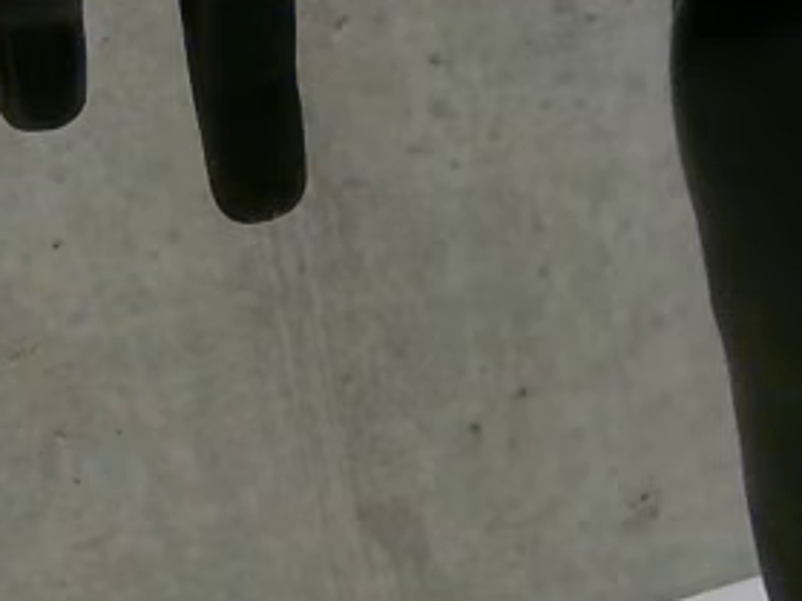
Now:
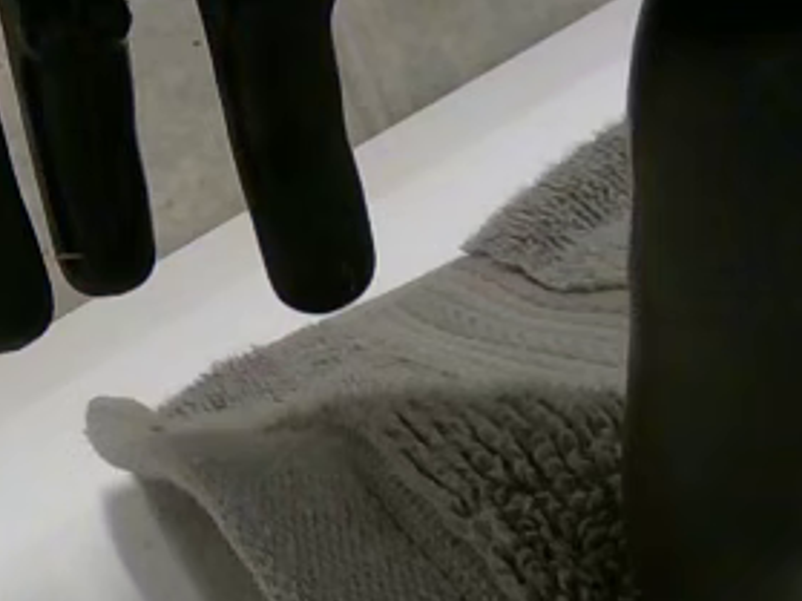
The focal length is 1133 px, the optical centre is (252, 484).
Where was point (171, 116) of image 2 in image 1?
out of view
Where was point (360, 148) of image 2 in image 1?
out of view
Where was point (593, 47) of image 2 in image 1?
out of view
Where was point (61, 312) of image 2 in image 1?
out of view
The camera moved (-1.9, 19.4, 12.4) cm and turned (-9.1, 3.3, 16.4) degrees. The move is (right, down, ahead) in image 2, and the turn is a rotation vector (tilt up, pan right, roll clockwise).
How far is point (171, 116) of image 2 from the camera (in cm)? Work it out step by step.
Same point in image 1: out of view, so can't triangulate
Estimated depth: about 58.8 cm
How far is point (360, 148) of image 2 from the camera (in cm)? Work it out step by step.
Same point in image 1: out of view, so can't triangulate
Estimated depth: about 62.1 cm
